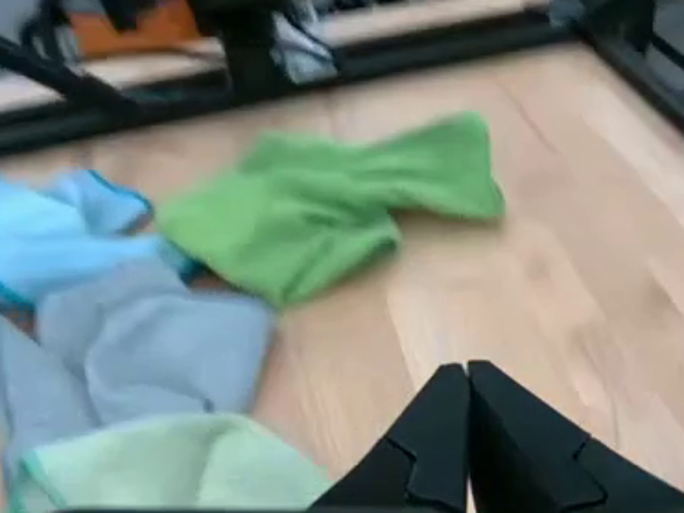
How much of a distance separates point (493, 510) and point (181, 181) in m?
0.524

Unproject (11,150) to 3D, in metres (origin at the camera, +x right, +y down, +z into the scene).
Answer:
(-0.328, -0.105, 0.638)

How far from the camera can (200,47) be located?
2.530 feet

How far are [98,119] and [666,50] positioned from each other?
2.303 metres

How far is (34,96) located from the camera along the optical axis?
2.282 ft

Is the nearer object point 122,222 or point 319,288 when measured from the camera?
point 319,288

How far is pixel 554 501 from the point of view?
2.26 inches

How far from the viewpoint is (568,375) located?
0.359 meters

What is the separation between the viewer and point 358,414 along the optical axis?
0.364m

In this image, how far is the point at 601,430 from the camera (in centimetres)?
33.0

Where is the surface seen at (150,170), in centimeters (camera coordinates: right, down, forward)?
(-17.8, -8.0, 58.7)

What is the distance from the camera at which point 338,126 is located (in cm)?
59.8

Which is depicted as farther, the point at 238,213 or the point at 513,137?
the point at 513,137

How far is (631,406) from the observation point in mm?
337

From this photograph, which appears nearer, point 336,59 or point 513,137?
point 513,137

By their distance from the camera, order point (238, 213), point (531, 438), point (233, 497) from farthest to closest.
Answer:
1. point (238, 213)
2. point (233, 497)
3. point (531, 438)

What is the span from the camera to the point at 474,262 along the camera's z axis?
440 mm

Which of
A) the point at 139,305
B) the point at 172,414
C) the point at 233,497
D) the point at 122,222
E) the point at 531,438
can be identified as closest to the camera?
the point at 531,438

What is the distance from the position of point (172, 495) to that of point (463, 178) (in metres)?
0.296

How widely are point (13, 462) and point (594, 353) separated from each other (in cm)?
35.1

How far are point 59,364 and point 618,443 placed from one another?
346mm

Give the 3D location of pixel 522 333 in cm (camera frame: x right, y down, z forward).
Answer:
(12.1, 5.1, 38.8)

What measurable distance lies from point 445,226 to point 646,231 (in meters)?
0.154
